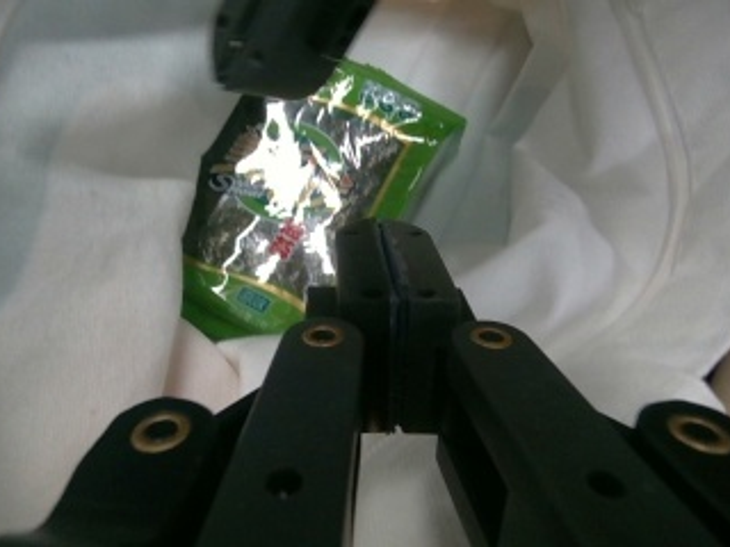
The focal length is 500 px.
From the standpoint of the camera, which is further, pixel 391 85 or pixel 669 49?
pixel 391 85

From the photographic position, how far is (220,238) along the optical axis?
19.6 cm

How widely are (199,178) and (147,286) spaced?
0.078m

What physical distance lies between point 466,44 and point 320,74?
7.12 inches

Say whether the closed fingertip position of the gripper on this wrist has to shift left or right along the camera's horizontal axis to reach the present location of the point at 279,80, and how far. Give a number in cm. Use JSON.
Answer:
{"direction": "left", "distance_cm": 1.9}

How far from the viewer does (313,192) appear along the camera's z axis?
21.0 cm

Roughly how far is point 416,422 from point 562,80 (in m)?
0.174

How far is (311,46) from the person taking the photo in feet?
0.340

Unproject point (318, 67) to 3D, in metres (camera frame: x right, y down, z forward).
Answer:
(-0.011, -0.046, 0.110)

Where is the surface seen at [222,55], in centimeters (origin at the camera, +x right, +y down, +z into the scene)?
(-3.0, -4.6, 10.3)

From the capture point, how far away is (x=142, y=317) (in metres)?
0.137

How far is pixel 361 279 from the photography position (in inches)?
3.55

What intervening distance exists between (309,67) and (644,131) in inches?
5.19

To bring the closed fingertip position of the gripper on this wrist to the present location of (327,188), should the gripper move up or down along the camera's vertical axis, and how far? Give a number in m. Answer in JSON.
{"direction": "up", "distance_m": 0.032}

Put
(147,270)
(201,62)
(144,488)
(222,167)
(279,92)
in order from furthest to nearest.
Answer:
(222,167) → (201,62) → (147,270) → (279,92) → (144,488)

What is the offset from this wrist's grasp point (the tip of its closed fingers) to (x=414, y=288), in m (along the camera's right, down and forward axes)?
(0.008, 0.007, -0.022)

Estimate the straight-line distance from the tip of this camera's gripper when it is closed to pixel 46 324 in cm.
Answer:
8.2

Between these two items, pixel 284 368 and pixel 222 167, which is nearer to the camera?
pixel 284 368

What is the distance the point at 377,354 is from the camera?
3.38 inches

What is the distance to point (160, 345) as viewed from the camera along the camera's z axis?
13.9 cm

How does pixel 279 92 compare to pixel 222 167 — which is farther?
pixel 222 167

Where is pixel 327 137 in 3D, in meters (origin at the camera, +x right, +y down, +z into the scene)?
(-0.017, -0.061, 0.221)

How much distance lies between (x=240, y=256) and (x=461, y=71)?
154 millimetres

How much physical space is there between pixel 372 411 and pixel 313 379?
0.085 ft

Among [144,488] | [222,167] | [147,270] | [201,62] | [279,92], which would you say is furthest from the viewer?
[222,167]

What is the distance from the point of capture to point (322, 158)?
0.217 m

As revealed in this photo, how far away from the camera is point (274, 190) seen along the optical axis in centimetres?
20.9
